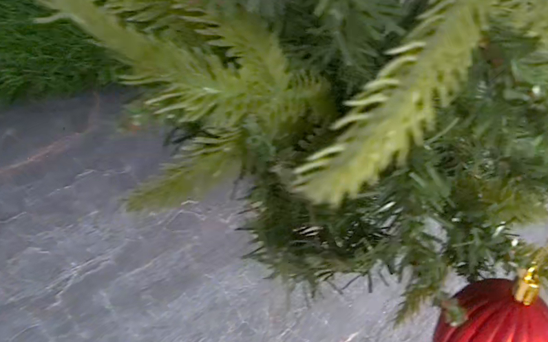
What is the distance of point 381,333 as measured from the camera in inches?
15.42

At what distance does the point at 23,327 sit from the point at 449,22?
350 millimetres

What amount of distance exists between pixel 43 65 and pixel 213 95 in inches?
10.51

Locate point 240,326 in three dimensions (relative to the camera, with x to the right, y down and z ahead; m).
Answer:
(-0.020, 0.111, 0.383)

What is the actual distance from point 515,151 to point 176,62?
128mm

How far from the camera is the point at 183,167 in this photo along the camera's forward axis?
0.202 metres

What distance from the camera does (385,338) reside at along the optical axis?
1.284 ft

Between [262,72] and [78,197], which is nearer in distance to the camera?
[262,72]

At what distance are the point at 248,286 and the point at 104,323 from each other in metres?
0.095

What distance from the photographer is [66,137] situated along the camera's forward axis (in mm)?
427

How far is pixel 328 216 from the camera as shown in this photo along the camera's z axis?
0.646 ft

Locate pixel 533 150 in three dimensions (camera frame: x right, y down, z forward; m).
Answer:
(0.100, -0.008, 0.162)

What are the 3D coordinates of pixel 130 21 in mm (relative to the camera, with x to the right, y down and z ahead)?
(-44, -47, 181)

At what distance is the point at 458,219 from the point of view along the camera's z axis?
0.185 metres

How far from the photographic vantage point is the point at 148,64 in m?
0.178

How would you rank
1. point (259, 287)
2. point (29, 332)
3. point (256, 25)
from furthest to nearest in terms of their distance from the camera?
1. point (259, 287)
2. point (29, 332)
3. point (256, 25)

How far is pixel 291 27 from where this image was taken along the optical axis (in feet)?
0.642

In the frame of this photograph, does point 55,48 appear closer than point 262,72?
No

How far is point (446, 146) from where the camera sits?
17.8cm

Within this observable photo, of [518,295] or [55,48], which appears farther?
[55,48]

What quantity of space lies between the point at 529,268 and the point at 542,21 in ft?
0.359

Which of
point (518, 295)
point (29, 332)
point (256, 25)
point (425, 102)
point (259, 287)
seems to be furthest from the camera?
point (259, 287)

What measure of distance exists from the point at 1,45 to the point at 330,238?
307 millimetres
